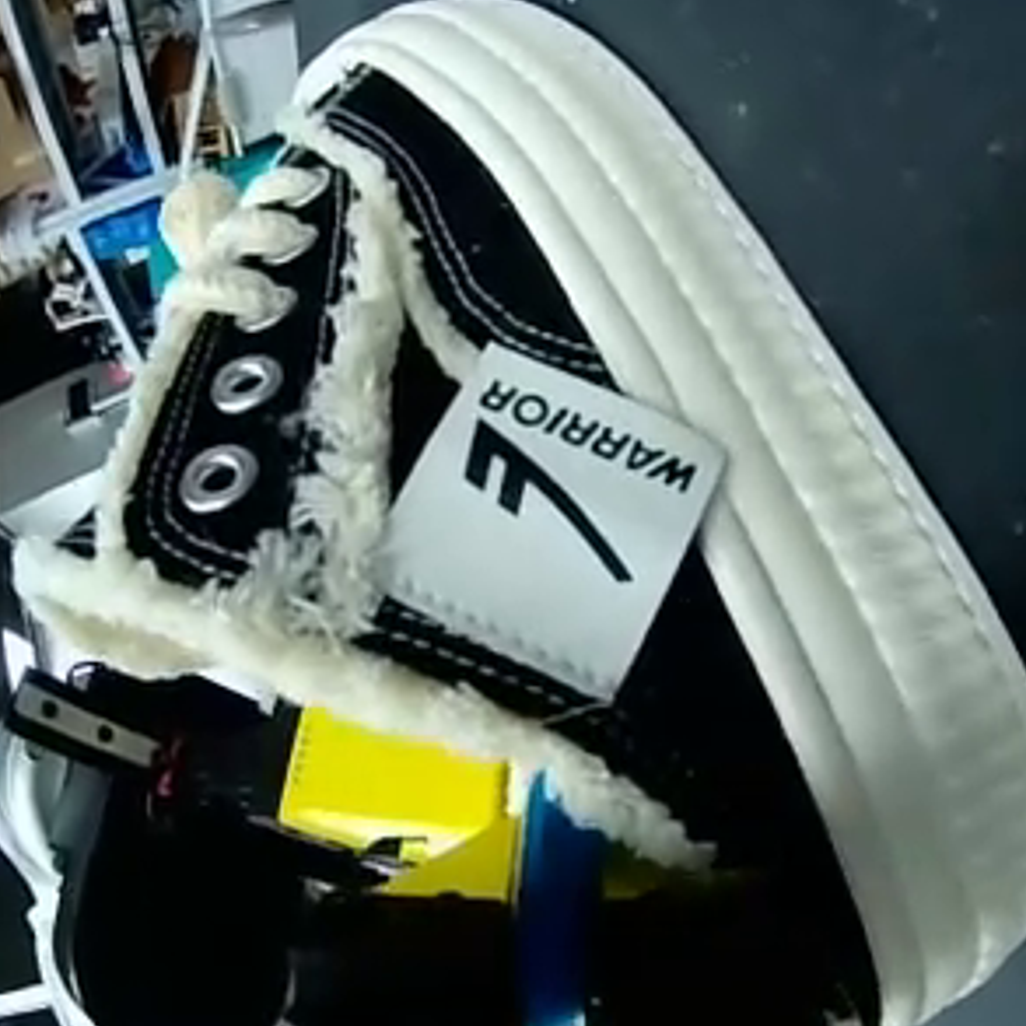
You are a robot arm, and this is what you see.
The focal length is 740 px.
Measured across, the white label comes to 3.4 centimetres.
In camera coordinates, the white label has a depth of 8.5 centimetres.
